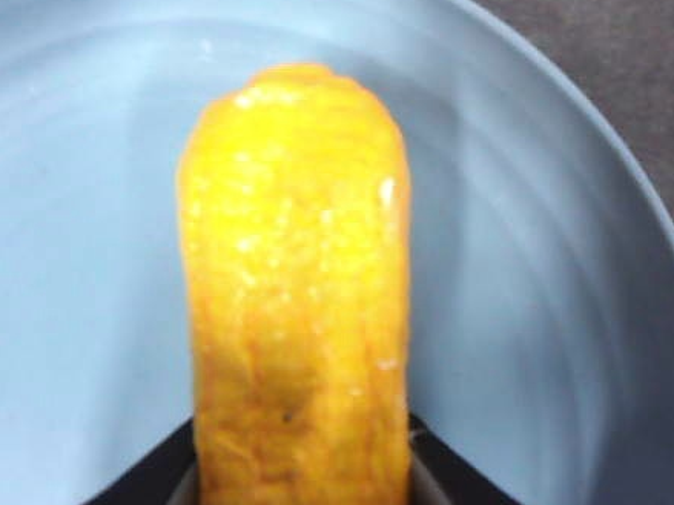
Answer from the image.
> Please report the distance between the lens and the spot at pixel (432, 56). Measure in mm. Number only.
136
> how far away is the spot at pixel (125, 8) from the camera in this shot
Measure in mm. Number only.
144
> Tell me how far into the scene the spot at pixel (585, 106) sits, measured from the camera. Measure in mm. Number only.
125
